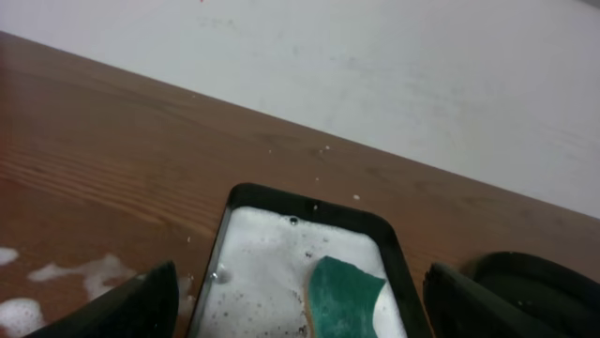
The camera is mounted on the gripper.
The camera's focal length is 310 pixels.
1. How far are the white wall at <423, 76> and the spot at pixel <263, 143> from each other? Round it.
12in
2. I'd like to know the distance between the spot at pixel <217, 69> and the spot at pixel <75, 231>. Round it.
15in
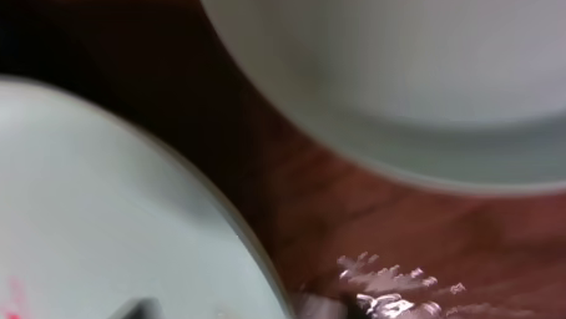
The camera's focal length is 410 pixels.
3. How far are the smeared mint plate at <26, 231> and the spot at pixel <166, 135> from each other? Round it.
3in
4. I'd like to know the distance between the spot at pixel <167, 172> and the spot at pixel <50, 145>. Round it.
2in
